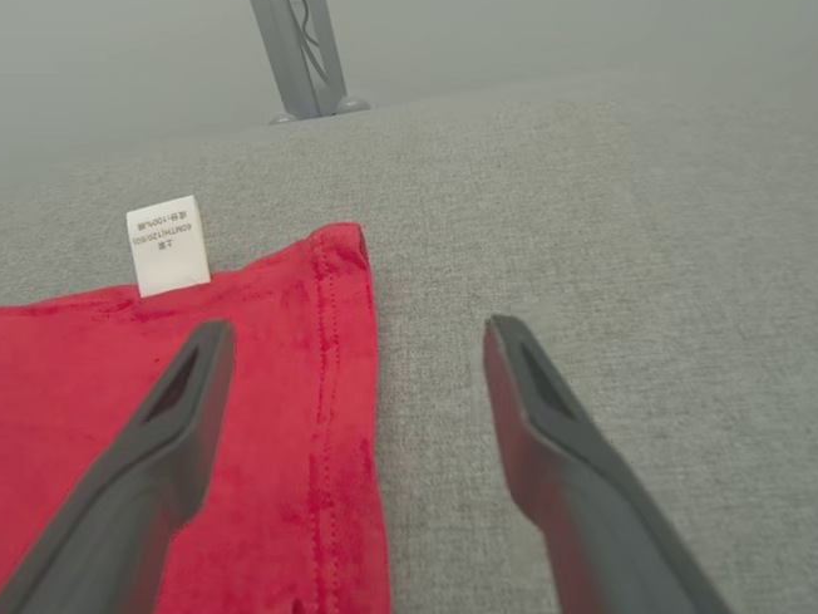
1. Not the length, the width: how wide is the white care label? Use a full sentence.
The real-world width of the white care label is close to 0.026 meters.
